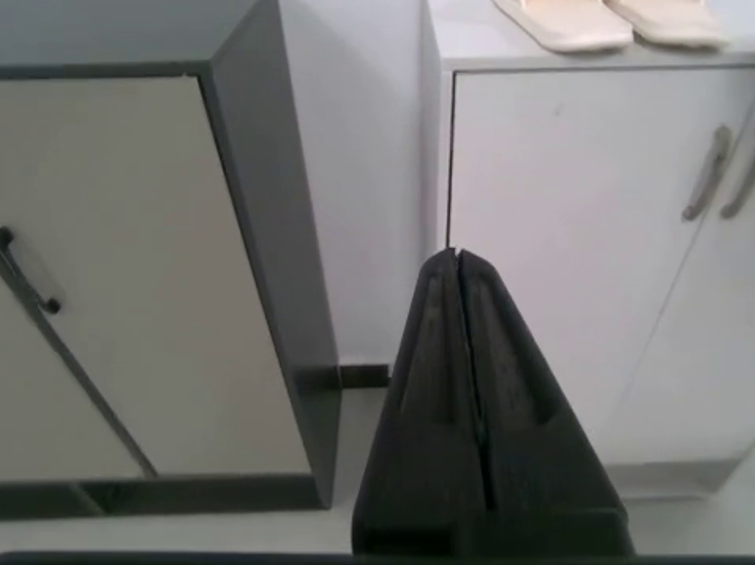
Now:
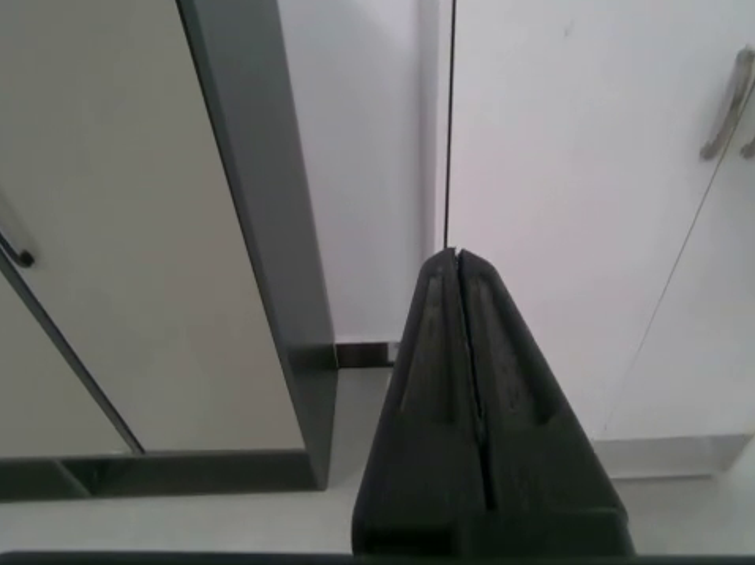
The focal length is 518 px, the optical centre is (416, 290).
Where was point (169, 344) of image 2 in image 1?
[184, 380]
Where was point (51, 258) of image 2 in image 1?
[76, 304]
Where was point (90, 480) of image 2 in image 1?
[105, 500]
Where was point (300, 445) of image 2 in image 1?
[306, 469]
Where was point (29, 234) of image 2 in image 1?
[56, 284]
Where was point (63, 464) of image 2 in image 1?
[80, 486]
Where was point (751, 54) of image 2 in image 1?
[726, 132]
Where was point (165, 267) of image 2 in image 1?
[182, 312]
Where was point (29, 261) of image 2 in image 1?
[56, 307]
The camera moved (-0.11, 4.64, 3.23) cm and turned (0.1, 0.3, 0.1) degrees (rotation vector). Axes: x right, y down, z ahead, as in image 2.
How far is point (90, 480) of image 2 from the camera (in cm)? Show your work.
In image 1: (105, 500)
Lens distortion: small
With the camera's turn undone = (105, 500) rotated by (-0.1, -0.3, -0.1) degrees = (101, 502)
Parallax in y = 502 − 480 = 22 px
Pixels from centre = 502 − 290 = 212 px
Depth = (focal length × move down − pixels from centre × move ahead) / parallax = (518 × 4.64 − 212 × 3.23) / 22 = (2403.52 − 684.76) / 22 = 1718.76 / 22 = 78.1 cm
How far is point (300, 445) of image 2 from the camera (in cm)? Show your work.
In image 1: (306, 469)
Lens distortion: small
With the camera's turn undone = (306, 469) rotated by (-0.1, -0.3, -0.1) degrees = (303, 470)
Parallax in y = 470 − 445 = 25 px
Pixels from centre = 470 − 290 = 180 px
Depth = (focal length × move down − pixels from centre × move ahead) / parallax = (518 × 4.64 − 180 × 3.23) / 25 = (2403.52 − 581.4) / 25 = 1822.12 / 25 = 72.9 cm
